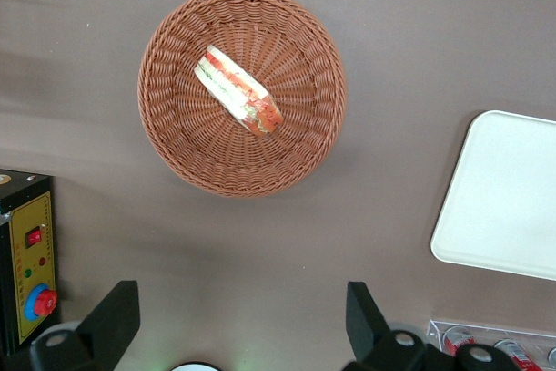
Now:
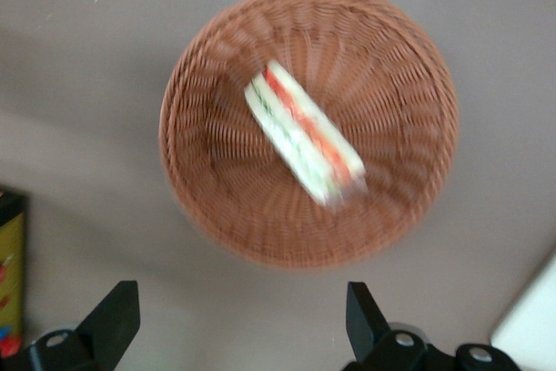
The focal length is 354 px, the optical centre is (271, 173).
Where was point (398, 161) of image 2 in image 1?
[315, 106]
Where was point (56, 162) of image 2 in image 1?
[71, 148]
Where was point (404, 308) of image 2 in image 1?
[353, 228]
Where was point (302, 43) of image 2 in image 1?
[229, 31]
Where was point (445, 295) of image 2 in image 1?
[382, 212]
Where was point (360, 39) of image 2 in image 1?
[267, 21]
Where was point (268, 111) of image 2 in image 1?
[209, 77]
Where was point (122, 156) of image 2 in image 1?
[117, 135]
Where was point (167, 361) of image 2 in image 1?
[175, 306]
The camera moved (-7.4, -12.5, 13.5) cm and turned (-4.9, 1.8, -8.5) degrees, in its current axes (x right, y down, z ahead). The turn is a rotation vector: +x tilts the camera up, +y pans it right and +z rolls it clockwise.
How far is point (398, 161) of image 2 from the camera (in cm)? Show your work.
In image 1: (315, 106)
Lens distortion: small
Corrected for the turn = (315, 106) rotated by (4.9, -1.8, 8.5) degrees = (316, 81)
Disparity in x = 316 − 398 = -82 px
Pixels from centre = 316 − 271 = 45 px
Depth = (focal length × move right − pixels from centre × move ahead) / disparity = (354 × (-7.4) − 45 × 13.5) / (-82) = (-2619.6 − 607.5) / (-82) = -3227.1 / (-82) = 39.4 cm
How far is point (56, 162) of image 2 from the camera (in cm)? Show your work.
In image 1: (71, 148)
Lens distortion: small
Corrected for the turn = (71, 148) rotated by (4.9, -1.8, 8.5) degrees = (62, 85)
Disparity in y = 85 − 162 = -77 px
Pixels from centre = 85 − 173 = -88 px
Depth = (focal length × move down − pixels from centre × move ahead) / disparity = (354 × (-12.5) − (-88) × 13.5) / (-77) = (-4425 − (-1188)) / (-77) = -3237 / (-77) = 42.0 cm
